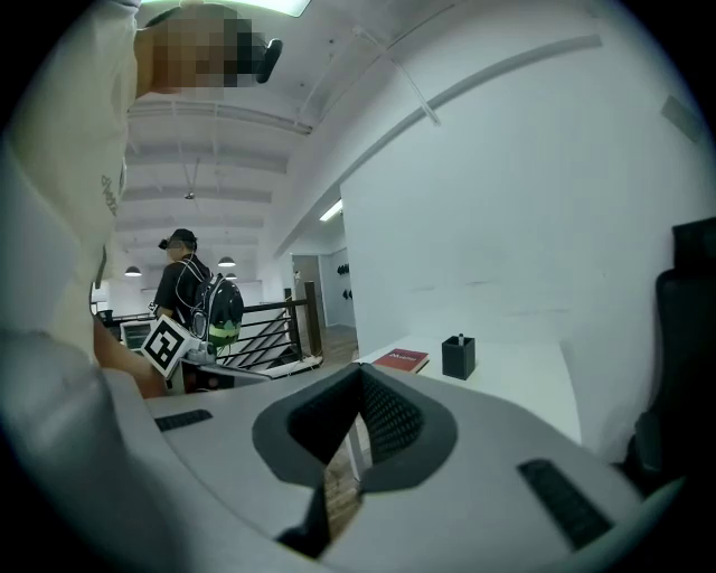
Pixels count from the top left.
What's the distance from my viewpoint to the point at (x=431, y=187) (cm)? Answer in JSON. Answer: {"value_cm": 83.1}
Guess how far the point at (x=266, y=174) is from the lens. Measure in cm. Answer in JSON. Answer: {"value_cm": 275.8}
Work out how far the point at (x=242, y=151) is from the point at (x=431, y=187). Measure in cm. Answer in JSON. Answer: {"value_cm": 318.7}
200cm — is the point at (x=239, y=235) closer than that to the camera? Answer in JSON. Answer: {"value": false}
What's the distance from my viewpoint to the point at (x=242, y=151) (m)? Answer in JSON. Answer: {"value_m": 2.071}
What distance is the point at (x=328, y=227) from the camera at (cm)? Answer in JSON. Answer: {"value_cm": 432.7}
